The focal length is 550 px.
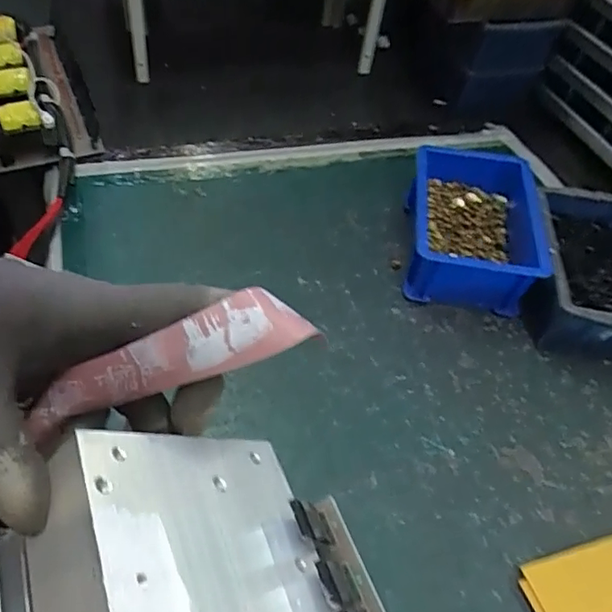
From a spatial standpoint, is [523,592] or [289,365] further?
[289,365]

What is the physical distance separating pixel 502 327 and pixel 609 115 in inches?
12.65

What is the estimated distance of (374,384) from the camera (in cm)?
41.0

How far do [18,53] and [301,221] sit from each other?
14.37 inches

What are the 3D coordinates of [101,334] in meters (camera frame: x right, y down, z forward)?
(-0.077, 0.011, 0.198)

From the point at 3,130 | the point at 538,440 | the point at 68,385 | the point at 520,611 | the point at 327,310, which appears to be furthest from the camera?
the point at 3,130

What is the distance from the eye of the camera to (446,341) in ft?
1.463

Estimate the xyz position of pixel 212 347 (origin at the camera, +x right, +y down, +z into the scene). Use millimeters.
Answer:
(-37, 16, 208)

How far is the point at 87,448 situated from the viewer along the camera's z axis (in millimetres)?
179

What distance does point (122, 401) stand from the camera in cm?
21.9

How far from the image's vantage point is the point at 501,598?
32.9 cm

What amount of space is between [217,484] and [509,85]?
629 millimetres

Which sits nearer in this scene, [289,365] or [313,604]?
[313,604]

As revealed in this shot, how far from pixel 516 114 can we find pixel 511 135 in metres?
0.042

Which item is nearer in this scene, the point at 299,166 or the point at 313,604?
the point at 313,604

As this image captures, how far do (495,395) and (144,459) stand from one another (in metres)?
0.297

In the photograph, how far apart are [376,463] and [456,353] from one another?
0.117m

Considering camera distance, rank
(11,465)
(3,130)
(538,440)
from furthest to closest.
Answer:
(3,130) > (538,440) > (11,465)

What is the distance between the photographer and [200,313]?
20.4 cm

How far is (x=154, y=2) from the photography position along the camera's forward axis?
2.174 ft

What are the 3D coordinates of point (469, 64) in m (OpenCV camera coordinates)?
(0.178, -0.271, 0.655)

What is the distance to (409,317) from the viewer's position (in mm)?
460

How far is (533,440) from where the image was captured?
398 millimetres
